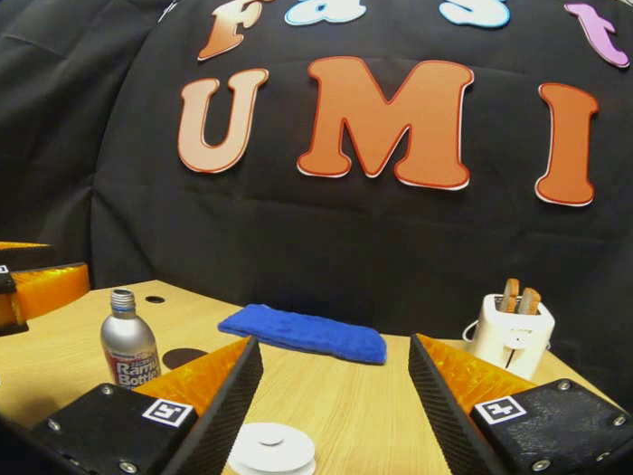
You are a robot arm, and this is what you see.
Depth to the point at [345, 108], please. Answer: Depth: 55.5 centimeters.
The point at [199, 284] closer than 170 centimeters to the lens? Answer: Yes
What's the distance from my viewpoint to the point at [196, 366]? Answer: That's 11.5 centimeters.
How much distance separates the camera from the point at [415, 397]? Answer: I'd estimate 38.4 centimeters.
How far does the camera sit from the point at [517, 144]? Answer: That's 44.1 centimeters.
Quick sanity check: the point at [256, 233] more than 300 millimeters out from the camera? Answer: Yes
